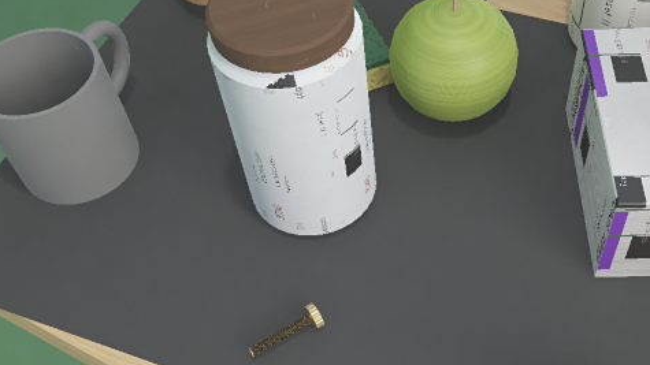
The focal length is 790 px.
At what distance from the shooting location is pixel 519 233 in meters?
0.473

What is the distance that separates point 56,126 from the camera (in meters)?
0.472

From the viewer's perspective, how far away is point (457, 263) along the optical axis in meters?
0.465

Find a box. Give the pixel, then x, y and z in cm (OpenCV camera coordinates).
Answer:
[645, 153], at (17.1, -1.6, 41.0)

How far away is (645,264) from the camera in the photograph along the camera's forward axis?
434 mm

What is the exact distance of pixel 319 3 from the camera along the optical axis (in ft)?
1.280

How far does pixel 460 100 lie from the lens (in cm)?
48.9

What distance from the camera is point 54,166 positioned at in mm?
495

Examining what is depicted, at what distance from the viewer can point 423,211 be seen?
49.1 cm

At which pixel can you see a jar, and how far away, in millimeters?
(294,92), 387 millimeters

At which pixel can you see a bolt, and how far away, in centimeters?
(290, 328), 44.0 centimeters

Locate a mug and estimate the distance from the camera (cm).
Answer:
(70, 133), 48.0 cm

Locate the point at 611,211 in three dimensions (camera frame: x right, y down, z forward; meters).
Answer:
(0.151, 0.015, 0.406)
